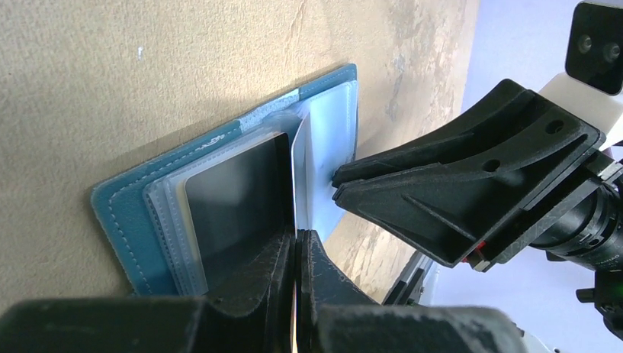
### What depth does the camera see point (602, 172) at? Round it. Write numbers in words.
Six inches.

### What depth does the camera see point (412, 74) at? Round it. Write numbers in words.
Twelve inches.

### What depth does the camera see point (227, 219) at? Round it. Write numbers in words.
Five inches.

### What depth does the camera see point (226, 306) at? Round it. Write numbers in words.
Three inches.

### What depth does the camera see point (306, 147) at? Round it. Write numbers in words.
Seven inches.

